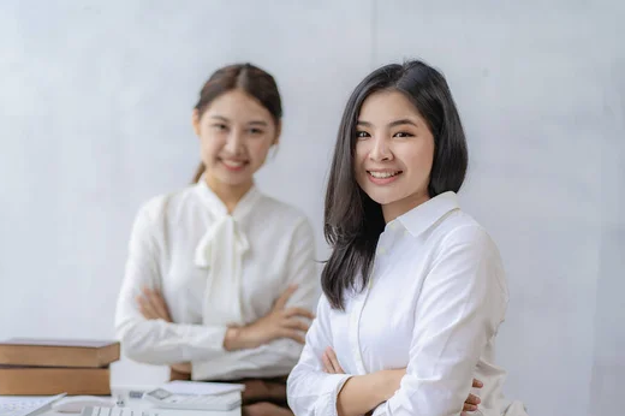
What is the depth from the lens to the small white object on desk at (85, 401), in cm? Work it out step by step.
Edge pixels: (52, 406), (115, 402)
Physical span parallel to the image plane ≈ 16.5 cm
Apparent span = sqrt((115 - 52)^2 + (406 - 402)^2) = 63 px
Focal length ≈ 840 px
Distance = focal length * physical span / apparent span = 840 * 16.5 / 63 = 220.0 cm
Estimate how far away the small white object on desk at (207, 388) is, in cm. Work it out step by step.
Edge pixels: (161, 386), (243, 390)
Physical span parallel to the image plane ≈ 22.3 cm
Apparent span = sqrt((243 - 161)^2 + (390 - 386)^2) = 82 px
Distance = focal length * physical span / apparent span = 840 * 22.3 / 82 = 228.4 cm
